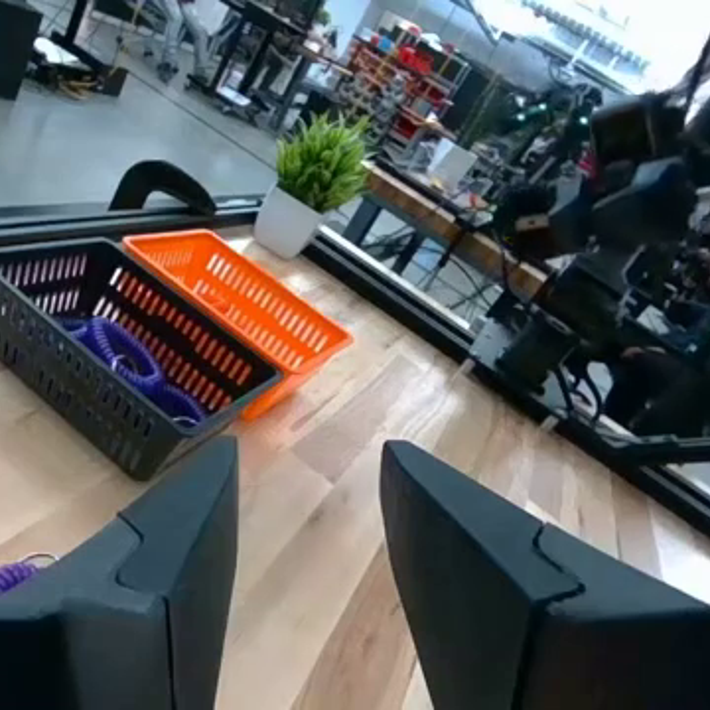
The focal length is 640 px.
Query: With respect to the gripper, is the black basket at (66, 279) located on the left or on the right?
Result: My answer: left.
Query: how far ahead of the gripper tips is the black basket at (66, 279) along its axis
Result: That'd be 301 millimetres.
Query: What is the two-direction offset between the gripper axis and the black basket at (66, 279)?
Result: Go 138 millimetres to the left and 34 millimetres down.
